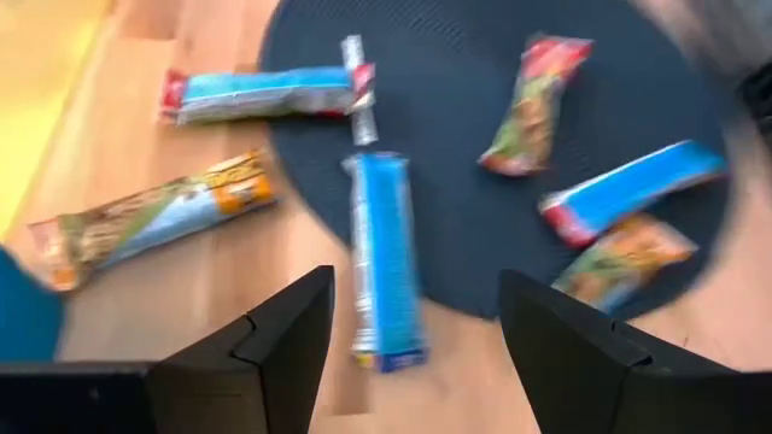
- How close are the fingertips to the wrapper near column 87, row 240, distance-wise? Answer in a sentence.
- Distance from the claw tips to the wrapper near column 87, row 240 is estimated at 19.0 cm.
